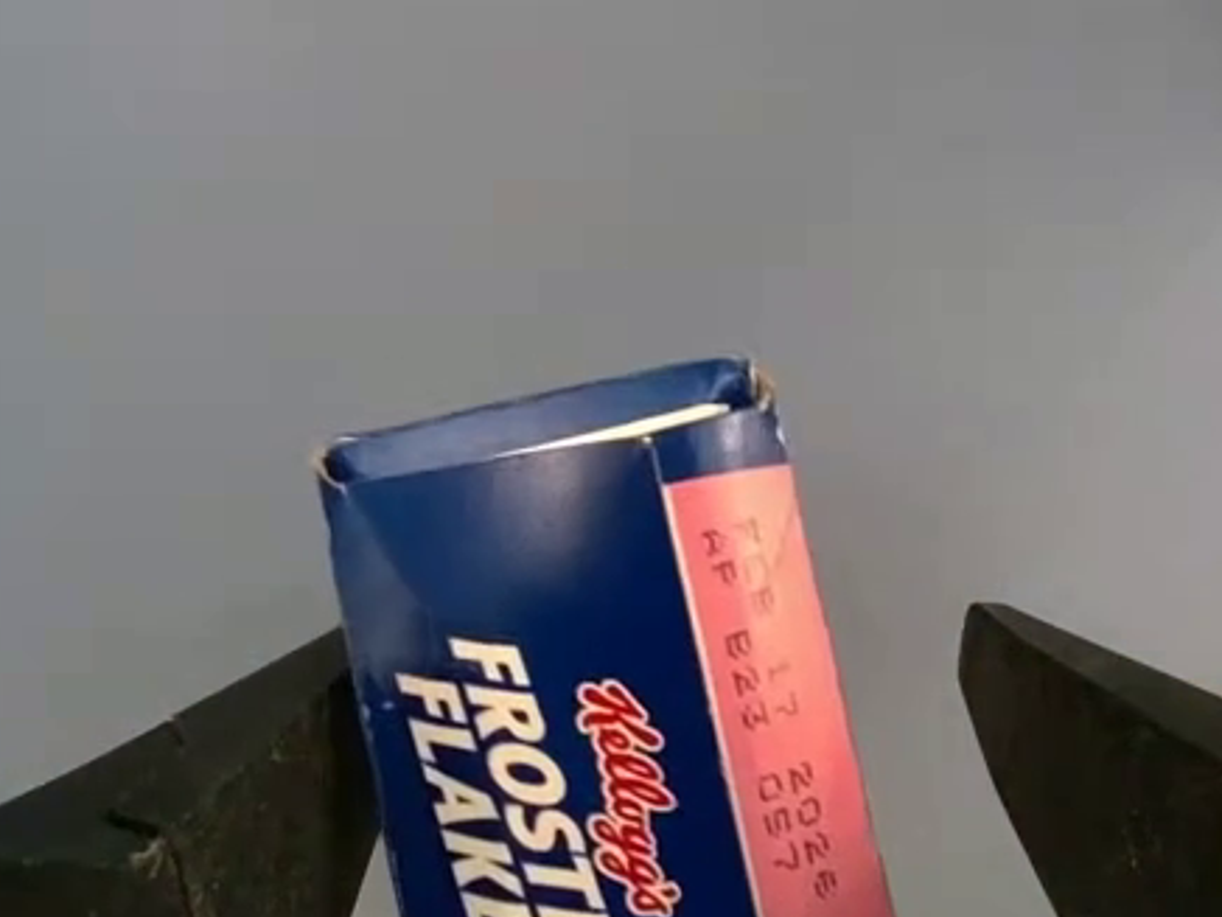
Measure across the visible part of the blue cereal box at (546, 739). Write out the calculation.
Real size ~ 3.9 cm
Opposite edges: (380, 776), (835, 677)
Apparent size = sqrt((835 - 380)**2 + (776 - 677)**2) = 466 px
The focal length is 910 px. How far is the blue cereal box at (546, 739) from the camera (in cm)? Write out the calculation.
Depth = focal length * real size / apparent size = 910 * 3.9 / 466 = 7.6 cm
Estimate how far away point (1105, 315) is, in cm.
20.2
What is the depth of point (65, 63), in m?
0.216
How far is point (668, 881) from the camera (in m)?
0.072
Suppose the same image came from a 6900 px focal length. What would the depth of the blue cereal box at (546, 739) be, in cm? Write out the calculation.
Depth = focal length * real size / apparent size = 6900 * 3.9 / 466 = 57.7 cm
